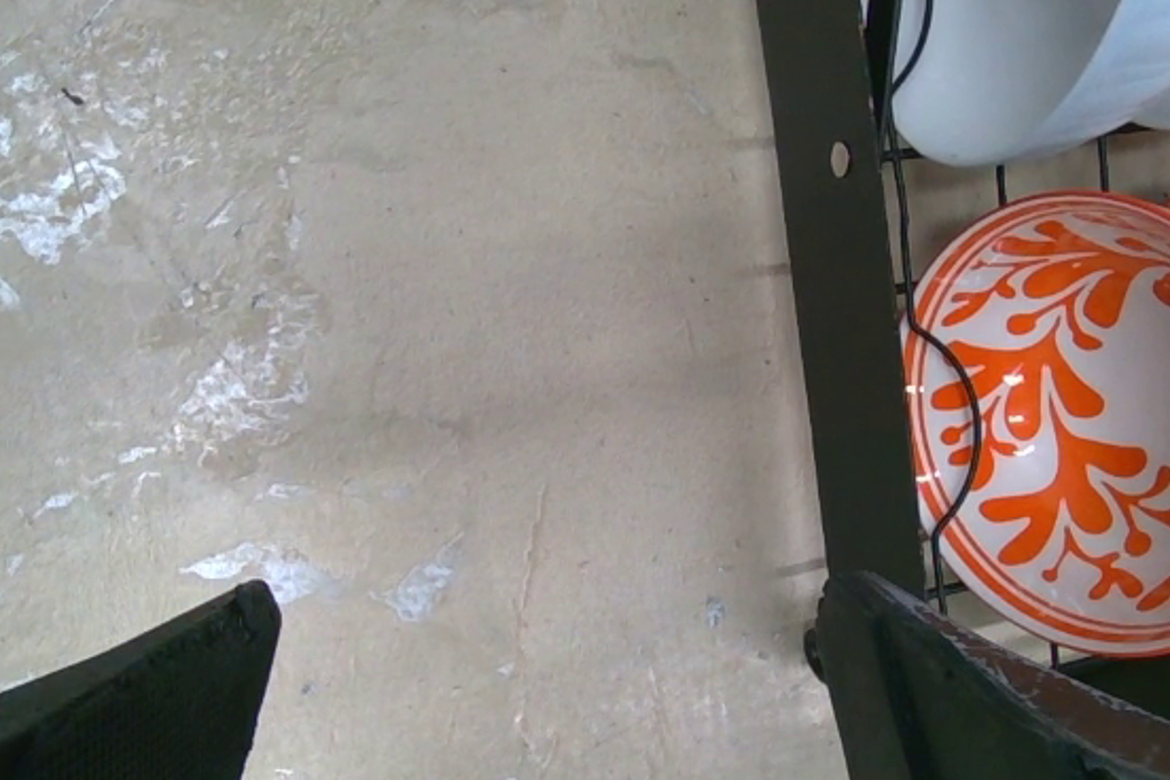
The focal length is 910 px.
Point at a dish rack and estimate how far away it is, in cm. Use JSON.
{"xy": [851, 168], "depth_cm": 21.0}
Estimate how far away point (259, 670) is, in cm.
14.0
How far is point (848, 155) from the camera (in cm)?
20.9
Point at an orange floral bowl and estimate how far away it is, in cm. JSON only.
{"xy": [1130, 342], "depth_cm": 24.8}
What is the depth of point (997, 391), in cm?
27.3
